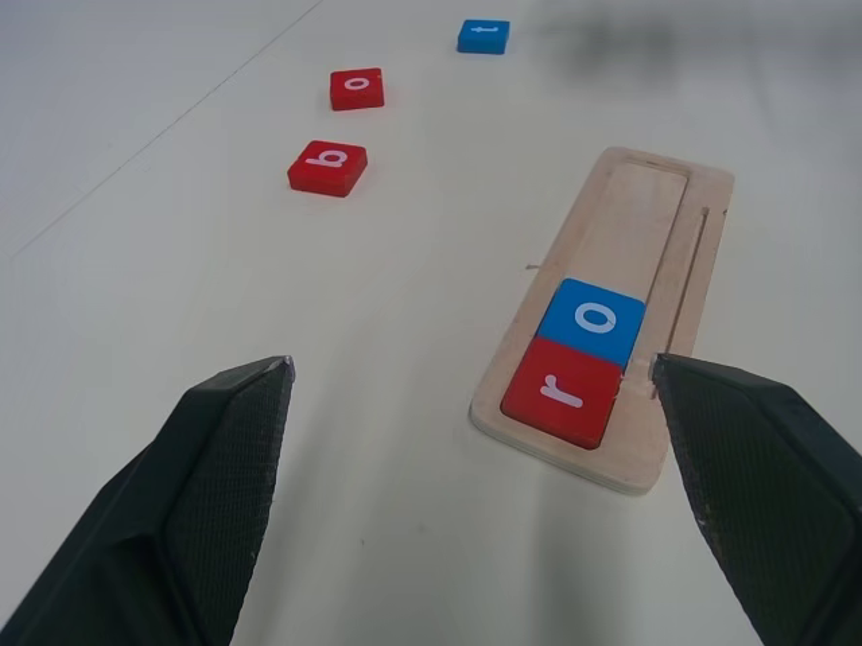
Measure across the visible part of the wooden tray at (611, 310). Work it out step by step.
Actual size ≈ 5.7 cm
Edge pixels: (532, 284), (694, 338)
Apparent size = √((694 − 532)² + (338 − 284)²) = 171 px
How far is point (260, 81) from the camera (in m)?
0.308
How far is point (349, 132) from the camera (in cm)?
26.9
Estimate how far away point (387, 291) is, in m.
0.200
